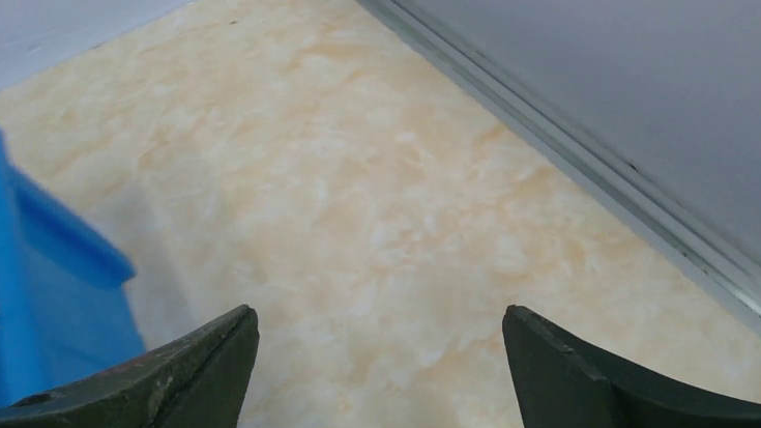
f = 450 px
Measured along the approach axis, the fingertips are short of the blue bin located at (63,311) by 3.4 cm.
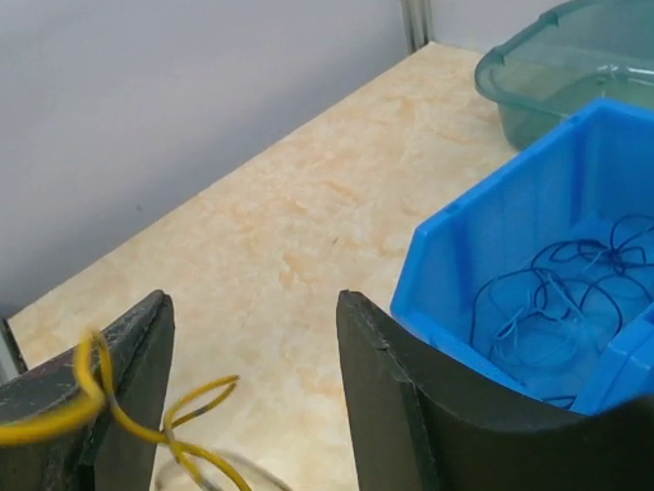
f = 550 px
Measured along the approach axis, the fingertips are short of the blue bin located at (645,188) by 22.2 cm.
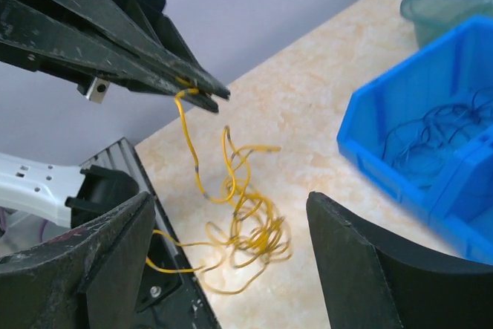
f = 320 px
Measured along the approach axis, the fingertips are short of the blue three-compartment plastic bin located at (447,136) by 21.9 cm.
